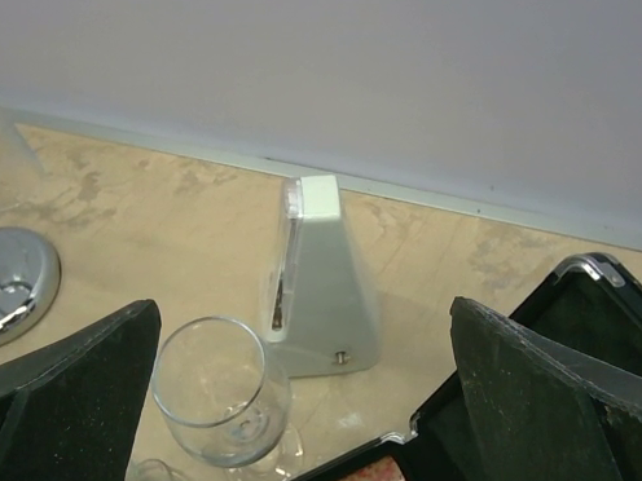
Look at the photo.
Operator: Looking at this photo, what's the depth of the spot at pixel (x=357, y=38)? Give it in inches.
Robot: About 18.9 in.
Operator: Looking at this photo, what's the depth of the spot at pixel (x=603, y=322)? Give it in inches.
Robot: About 9.9 in.
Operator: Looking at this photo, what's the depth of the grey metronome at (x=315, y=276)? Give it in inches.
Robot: About 13.9 in.
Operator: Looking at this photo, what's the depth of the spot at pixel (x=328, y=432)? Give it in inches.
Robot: About 17.0 in.
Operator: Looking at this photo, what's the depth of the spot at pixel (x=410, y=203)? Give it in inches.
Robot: About 22.5 in.
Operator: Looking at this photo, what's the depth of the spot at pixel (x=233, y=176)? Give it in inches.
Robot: About 24.0 in.
